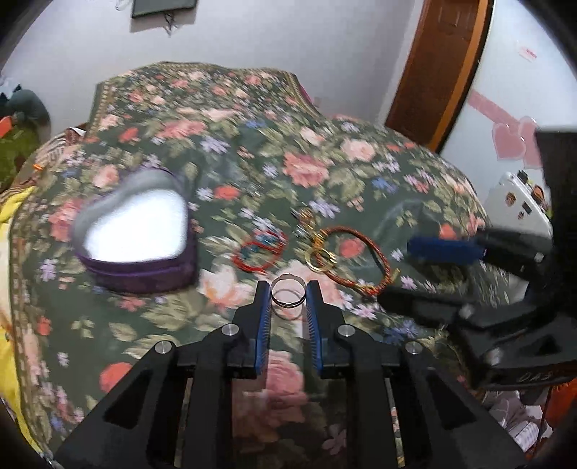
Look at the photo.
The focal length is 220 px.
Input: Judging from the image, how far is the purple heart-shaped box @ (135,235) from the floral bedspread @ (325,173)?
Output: Measured point to point, the purple heart-shaped box @ (135,235) and the floral bedspread @ (325,173) are 18.9 centimeters apart.
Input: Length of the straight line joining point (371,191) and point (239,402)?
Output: Measured in 3D, the distance from point (371,191) to point (239,402) is 19.5 centimeters.
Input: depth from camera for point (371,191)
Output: Point (371,191) lies at roughly 19.6 centimeters from the camera.
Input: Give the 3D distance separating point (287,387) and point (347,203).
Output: The direct distance between point (287,387) and point (347,203) works out to 15.9 centimeters.
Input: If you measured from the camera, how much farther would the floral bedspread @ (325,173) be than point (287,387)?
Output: The camera's distance to the floral bedspread @ (325,173) is greater than its distance to point (287,387) by 13.3 centimeters.
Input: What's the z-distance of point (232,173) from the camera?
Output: The image puts point (232,173) at a depth of 21.2 centimeters.
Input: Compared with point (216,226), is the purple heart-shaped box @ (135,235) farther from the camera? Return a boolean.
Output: false
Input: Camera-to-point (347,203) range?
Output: The camera's distance to point (347,203) comes out to 19.8 centimeters.
